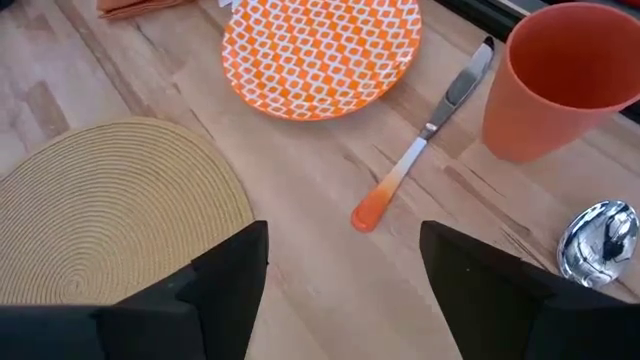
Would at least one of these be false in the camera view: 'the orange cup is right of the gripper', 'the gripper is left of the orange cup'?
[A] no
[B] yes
[A] no
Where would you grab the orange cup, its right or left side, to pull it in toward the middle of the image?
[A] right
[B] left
[B] left
